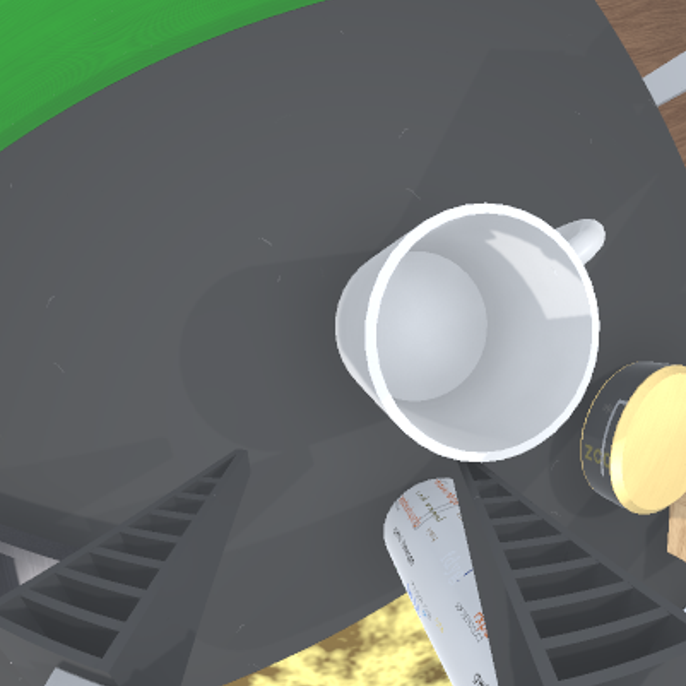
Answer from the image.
How far are you from the mug? Measure from the fingertips. Report lengths in centimetres. Reply in plain English.
Answer: The mug sits 9.5 cm from the gripper's fingertips.
The can seen at column 647, row 435 sideways from the fingers: how far? Report lengths in centimetres. Reply in plain English.
Answer: In the left-right direction, the can seen at column 647, row 435 is displaced from the claw by 14.6 cm right.
For alignment with the spot at pixel column 560, row 216, is a rightward move of the end effector required?
Answer: yes
How far to the side of the end effector does the spot at pixel column 7, row 93 lie? Report lengths in centimetres. Reply in plain English.
Answer: The side offset from the fingertips to the spot at pixel column 7, row 93 works out to 28.7 cm left.
How far is the spot at pixel column 218, row 633 from where the fingertips are? Report lengths in centimetres. Reply in plain English.
Answer: The spot at pixel column 218, row 633 lies roughly 15.1 cm from the fingertips.
